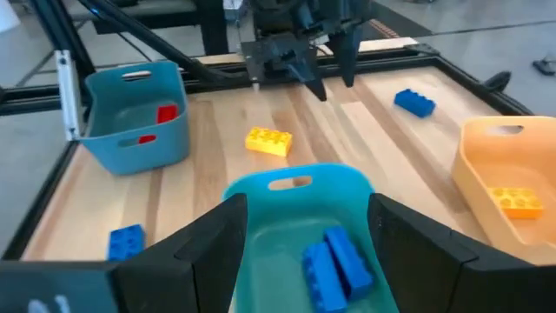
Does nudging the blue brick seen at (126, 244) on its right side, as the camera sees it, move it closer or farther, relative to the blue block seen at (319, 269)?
Farther
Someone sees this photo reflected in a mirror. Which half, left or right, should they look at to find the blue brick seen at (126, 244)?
Right
